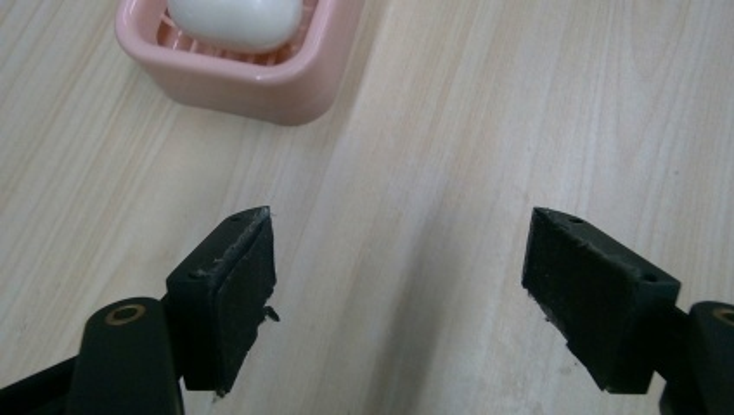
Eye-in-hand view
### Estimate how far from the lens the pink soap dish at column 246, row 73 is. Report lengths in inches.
5.3

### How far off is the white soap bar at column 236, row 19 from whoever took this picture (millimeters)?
132

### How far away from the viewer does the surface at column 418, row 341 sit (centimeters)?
14.3

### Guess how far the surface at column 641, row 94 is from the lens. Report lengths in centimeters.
16.1

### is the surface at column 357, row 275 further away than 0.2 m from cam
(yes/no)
no

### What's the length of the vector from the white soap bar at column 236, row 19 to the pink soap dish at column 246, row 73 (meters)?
0.018

